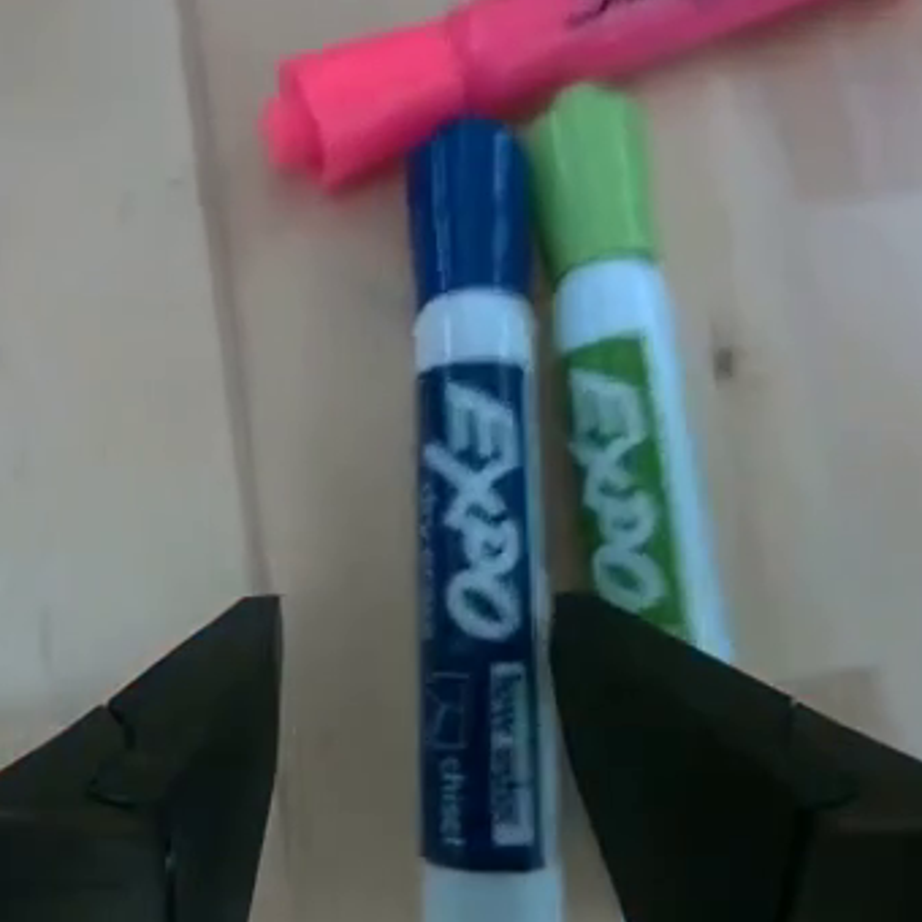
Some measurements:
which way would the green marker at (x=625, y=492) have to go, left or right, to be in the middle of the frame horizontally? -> left
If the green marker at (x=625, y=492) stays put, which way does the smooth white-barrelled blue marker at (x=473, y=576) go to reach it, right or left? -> right
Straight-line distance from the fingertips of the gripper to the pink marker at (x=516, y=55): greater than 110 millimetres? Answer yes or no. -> no
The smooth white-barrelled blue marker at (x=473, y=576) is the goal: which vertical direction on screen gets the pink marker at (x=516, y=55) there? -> down
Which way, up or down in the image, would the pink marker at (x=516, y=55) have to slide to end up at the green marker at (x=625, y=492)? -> down
